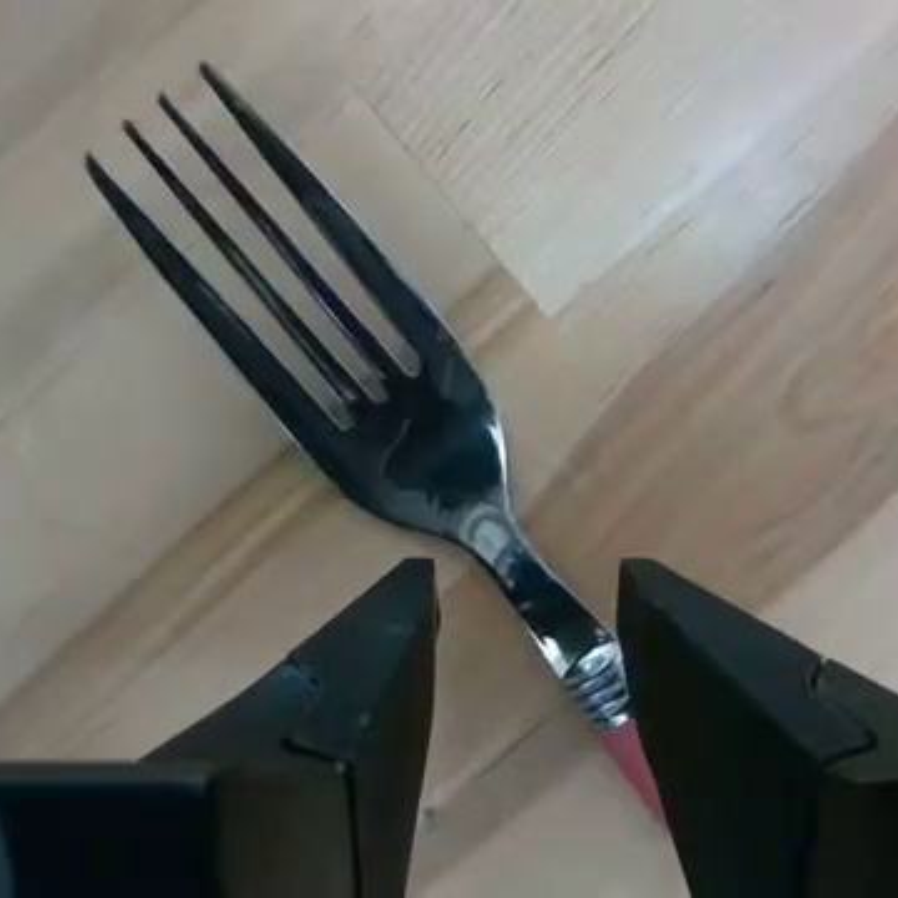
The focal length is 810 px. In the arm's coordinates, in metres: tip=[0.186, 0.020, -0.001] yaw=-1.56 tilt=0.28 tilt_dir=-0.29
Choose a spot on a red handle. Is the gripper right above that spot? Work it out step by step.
Red handle: pixel (622, 757)
Spot straight below the gripper: (526, 578)
Error right in the image ≈ 0.017 m
Error up in the image ≈ -0.029 m
Image right, in the arm's axes = (cos(yaw), sin(yaw)) = (cos(-1.56), sin(-1.56)) = (0.011, -1.000)
Image up, in the arm's axes = (-sin(yaw), cos(yaw)) = (1.000, 0.011)
Move = error right × image right + error up × image up = 0.017 × (0.011, -1.000) + (-0.029) × (1.000, 0.011) = (-0.029, -0.017) m
Target = tip + move = (0.186, 0.020) + (-0.029, -0.017) = (0.157, 0.003) m
Distance to move = √((-0.029)² + (-0.017)²) = 0.034 m
Lined up (within 0.02 m)? 0.034 ≥ 0.02, so no
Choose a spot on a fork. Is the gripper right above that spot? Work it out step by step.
Fork: pixel (412, 460)
Spot straight below the gripper: (526, 578)
Error right in the image ≈ -0.017 m
Error up in the image ≈ 0.018 m
Image right, in the arm's axes = (cos(yaw), sin(yaw)) = (cos(-1.56), sin(-1.56)) = (0.011, -1.000)
Image up, in the arm's axes = (-sin(yaw), cos(yaw)) = (1.000, 0.011)
Move = error right × image right + error up × image up = -0.017 × (0.011, -1.000) + 0.018 × (1.000, 0.011) = (0.018, 0.017) m
Target = tip + move = (0.186, 0.020) + (0.018, 0.017) = (0.204, 0.037) m
Distance to move = √(0.018² + 0.017²) = 0.025 m
Lined up (within 0.02 m)? 0.025 ≥ 0.02, so no
